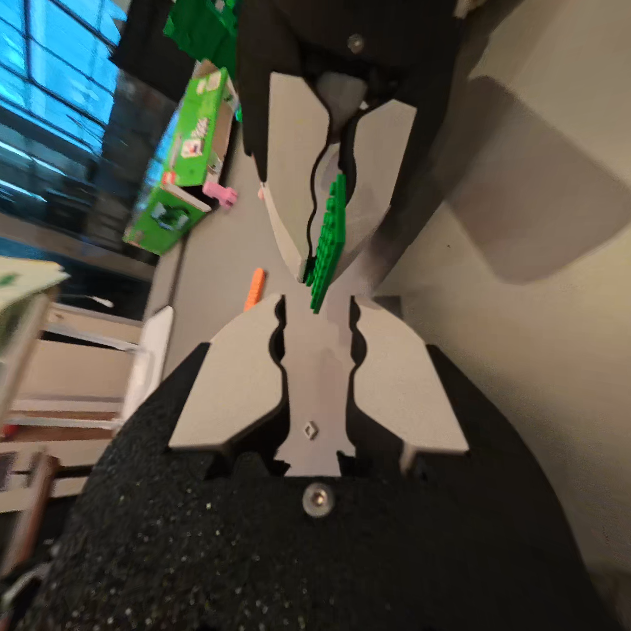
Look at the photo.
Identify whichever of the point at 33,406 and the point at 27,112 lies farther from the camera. The point at 27,112, I'd say.
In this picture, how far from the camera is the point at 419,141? Looks like 0.12 m.
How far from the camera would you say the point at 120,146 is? About 3.48 m.
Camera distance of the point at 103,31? 3.23 m, roughly.
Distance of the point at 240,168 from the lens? The camera is 0.39 m from the point at 240,168.
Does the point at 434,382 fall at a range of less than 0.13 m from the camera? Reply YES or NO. YES
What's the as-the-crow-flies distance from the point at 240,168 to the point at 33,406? About 3.76 m.
